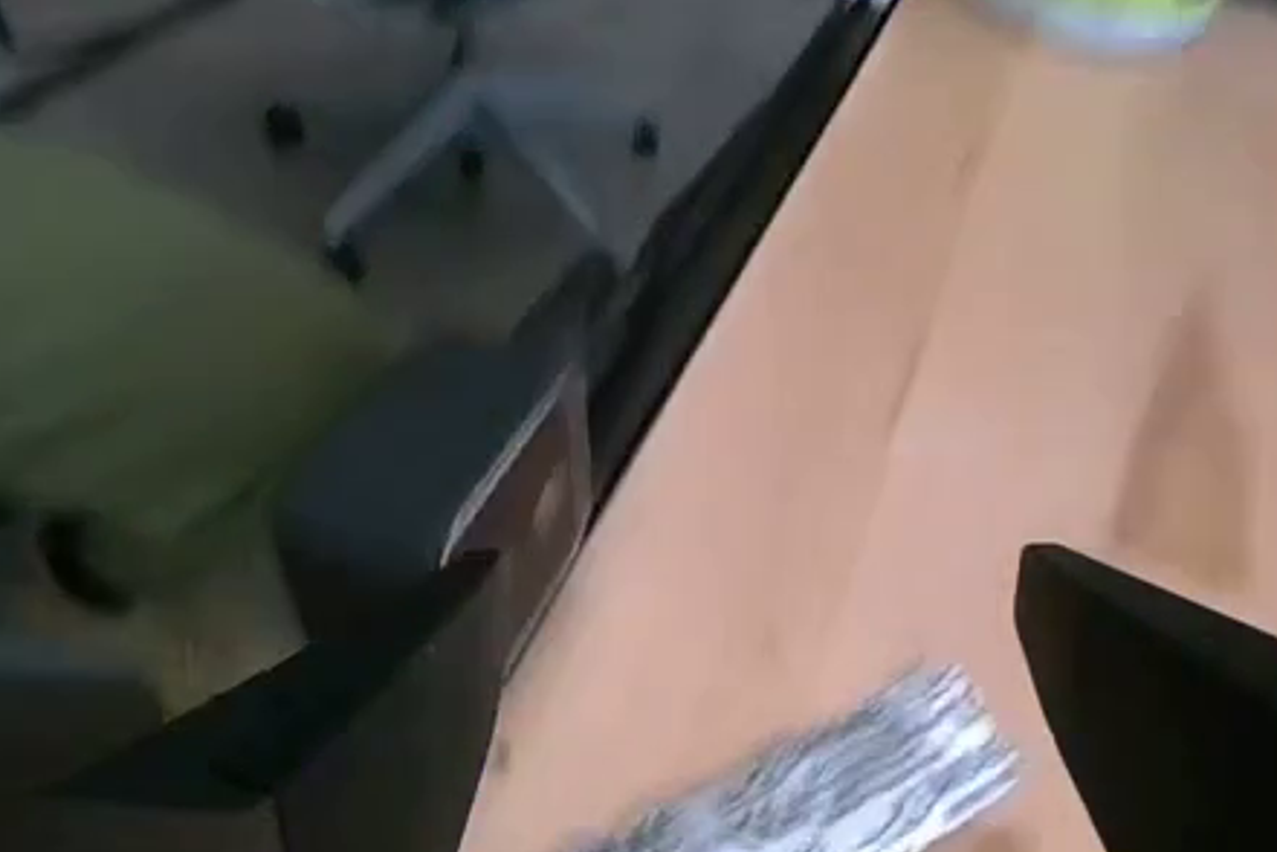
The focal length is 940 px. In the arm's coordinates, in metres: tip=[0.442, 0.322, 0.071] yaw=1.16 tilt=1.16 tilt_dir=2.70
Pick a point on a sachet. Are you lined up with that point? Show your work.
Sachet: at (774, 804)
Going straight down, the gripper lands at: (725, 820)
Offset right in the picture ≈ 0.009 m
Offset up in the picture ≈ 0.003 m
Picture right, in the arm's axes = (cos(yaw), sin(yaw)) = (cos(1.16), sin(1.16)) = (0.399, 0.917)
Picture up, in the arm's axes = (-sin(yaw), cos(yaw)) = (-0.917, 0.399)
Move = offset right · picture right + offset up · picture up = 0.009 · (0.399, 0.917) + 0.003 · (-0.917, 0.399) = (0.001, 0.009) m
Target = tip + move = (0.442, 0.322) + (0.001, 0.009) = (0.443, 0.331) m
Length of the move = √(0.001² + 0.009²) = 0.009 m
Lined up (within 0.02 m)? 0.009 < 0.02, so yes
